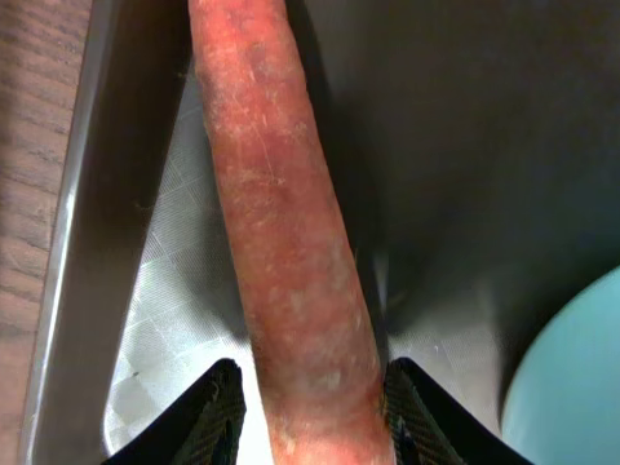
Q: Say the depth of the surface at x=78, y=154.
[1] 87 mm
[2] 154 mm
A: 1
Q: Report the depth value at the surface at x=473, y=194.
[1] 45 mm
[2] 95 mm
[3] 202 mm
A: 2
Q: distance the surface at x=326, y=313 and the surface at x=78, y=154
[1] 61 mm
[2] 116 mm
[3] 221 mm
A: 1
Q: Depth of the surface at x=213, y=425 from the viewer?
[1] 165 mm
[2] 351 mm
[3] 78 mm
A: 3
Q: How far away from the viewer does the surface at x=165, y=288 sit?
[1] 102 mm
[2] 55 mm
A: 1
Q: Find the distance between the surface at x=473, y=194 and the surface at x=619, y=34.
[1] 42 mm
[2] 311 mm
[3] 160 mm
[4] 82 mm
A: 1
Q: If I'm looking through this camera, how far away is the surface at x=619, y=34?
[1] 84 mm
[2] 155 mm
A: 1
